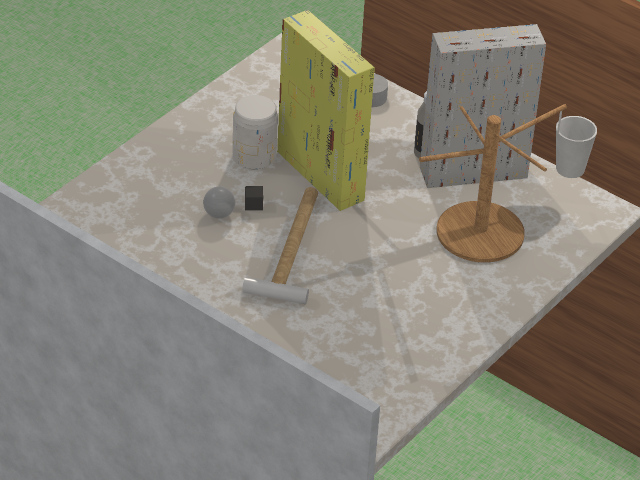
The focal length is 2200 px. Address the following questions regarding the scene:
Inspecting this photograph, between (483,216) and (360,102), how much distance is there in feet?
0.98

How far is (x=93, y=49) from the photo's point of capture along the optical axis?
18.808 ft

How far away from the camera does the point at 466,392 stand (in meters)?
4.85

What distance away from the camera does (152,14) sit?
19.226ft

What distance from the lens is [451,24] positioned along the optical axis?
4.42m

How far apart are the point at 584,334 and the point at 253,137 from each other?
1.05 m

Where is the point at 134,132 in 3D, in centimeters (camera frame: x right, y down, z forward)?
(-46.3, -26.8, 548.2)

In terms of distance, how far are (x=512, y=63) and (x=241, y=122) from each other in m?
0.50

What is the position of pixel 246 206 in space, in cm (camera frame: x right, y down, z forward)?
(-13.0, -5.9, 389.5)

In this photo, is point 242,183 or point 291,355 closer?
point 291,355

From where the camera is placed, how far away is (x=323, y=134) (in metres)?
3.86

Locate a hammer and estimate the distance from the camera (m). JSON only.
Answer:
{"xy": [286, 259], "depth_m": 3.771}

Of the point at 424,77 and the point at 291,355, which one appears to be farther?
the point at 424,77

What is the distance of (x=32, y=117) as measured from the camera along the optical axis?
5.51 meters

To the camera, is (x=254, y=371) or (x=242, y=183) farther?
(x=242, y=183)

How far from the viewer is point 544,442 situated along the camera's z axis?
474.7 cm

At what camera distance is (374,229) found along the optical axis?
3.88 metres

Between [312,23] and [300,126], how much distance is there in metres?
0.20
